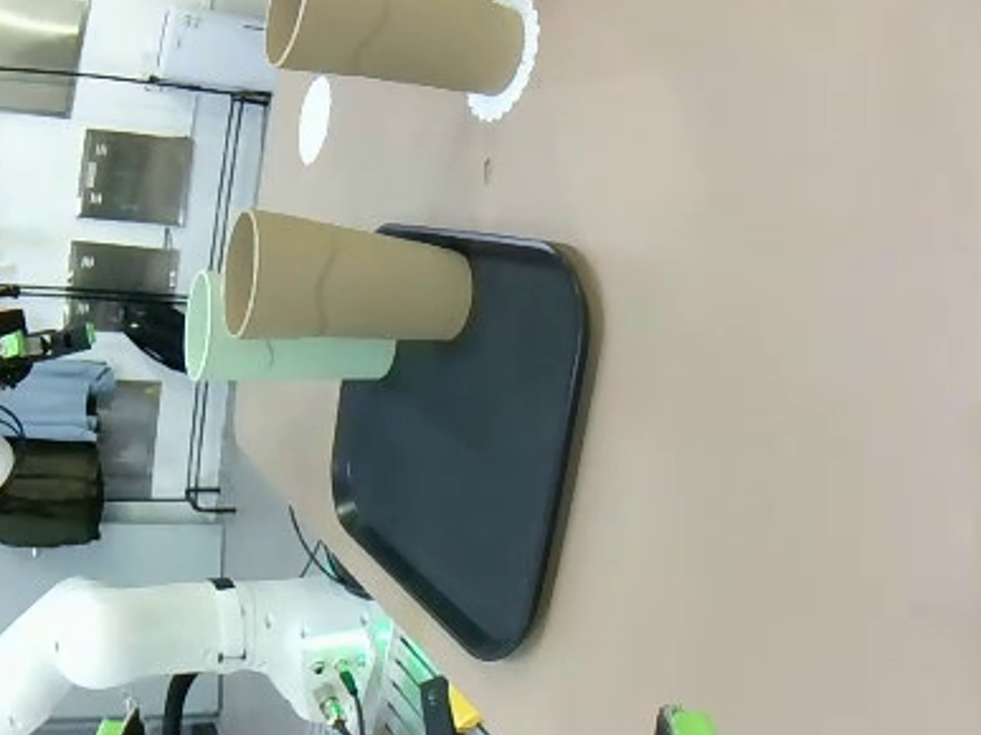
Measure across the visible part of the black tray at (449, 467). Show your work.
Actual size: about 26.3 cm
Edge pixels: (425, 607), (488, 237)
Size in the image = sqrt((488 - 425)^2 + (607 - 237)^2) = 375 px
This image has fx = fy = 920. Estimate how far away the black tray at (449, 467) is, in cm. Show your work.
Depth = focal length * actual size / size in the image = 920 * 26.3 / 375 = 64.5 cm
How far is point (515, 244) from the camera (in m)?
0.543
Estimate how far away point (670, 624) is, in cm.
43.5
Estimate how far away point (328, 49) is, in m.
0.518
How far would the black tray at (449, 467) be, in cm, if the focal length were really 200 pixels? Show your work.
Depth = focal length * actual size / size in the image = 200 * 26.3 / 375 = 14.0 cm
